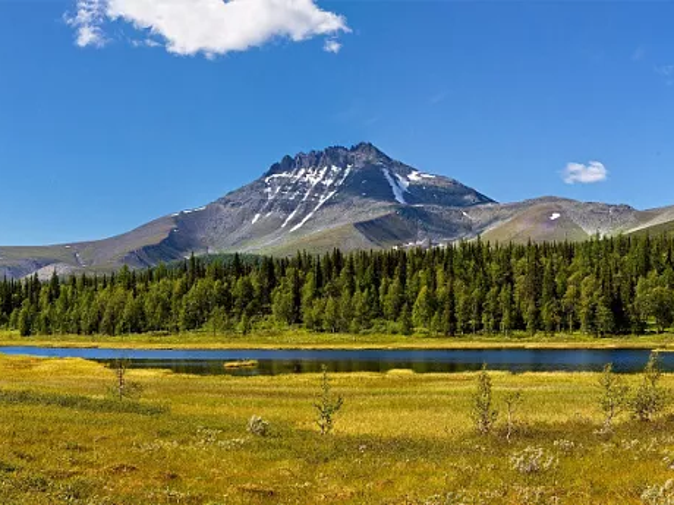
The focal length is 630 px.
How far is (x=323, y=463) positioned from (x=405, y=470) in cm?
403

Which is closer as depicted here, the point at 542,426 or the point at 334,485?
the point at 334,485

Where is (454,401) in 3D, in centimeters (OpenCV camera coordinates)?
(985, 1254, 5331)

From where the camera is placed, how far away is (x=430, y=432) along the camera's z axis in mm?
37854

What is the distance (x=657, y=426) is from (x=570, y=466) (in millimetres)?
13214

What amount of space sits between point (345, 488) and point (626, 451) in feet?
45.8

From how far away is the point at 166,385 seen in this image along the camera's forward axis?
67.0 m

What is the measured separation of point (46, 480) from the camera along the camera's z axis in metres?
23.1

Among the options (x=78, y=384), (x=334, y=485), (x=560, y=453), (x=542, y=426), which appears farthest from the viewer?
(x=78, y=384)

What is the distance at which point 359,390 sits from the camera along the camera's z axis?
211ft

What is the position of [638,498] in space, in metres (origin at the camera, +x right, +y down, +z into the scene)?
(10.02, 8.21, 21.33)

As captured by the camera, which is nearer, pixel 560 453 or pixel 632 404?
pixel 560 453

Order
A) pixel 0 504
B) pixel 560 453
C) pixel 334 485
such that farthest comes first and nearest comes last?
1. pixel 560 453
2. pixel 334 485
3. pixel 0 504

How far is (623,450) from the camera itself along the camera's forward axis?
1172 inches

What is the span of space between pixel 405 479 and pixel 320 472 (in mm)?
3905

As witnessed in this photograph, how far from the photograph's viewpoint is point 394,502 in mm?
21989

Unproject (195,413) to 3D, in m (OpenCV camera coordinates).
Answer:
(-10.16, 11.60, 45.37)

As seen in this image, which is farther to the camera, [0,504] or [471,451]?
[471,451]

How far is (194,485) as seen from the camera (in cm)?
2457

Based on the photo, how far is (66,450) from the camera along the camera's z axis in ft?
96.0

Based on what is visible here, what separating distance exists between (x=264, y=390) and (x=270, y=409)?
550 inches

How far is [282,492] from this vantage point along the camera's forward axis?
23913mm

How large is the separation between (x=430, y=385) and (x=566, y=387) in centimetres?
1368
